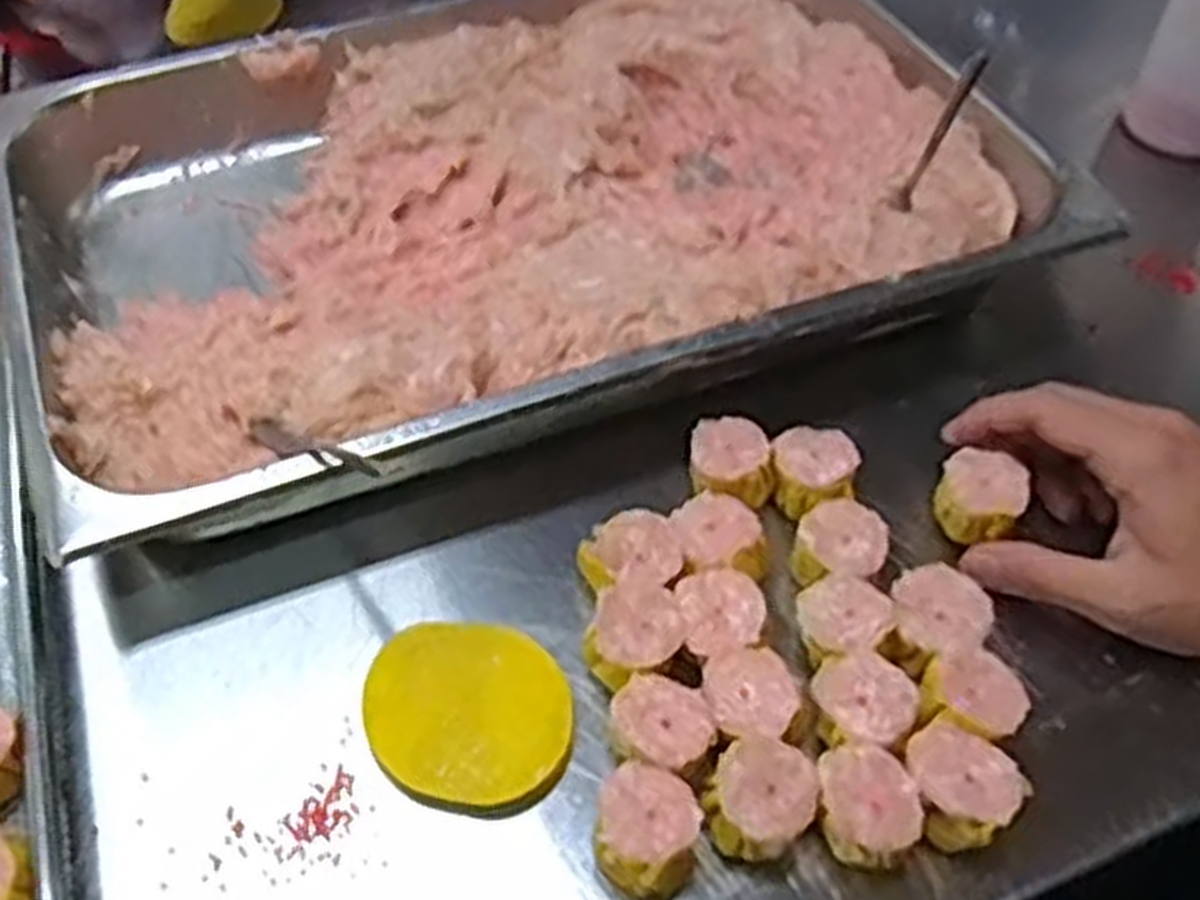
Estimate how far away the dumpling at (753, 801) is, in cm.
42.9
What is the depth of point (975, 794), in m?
0.412
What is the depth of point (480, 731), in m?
0.459
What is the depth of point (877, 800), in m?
0.409
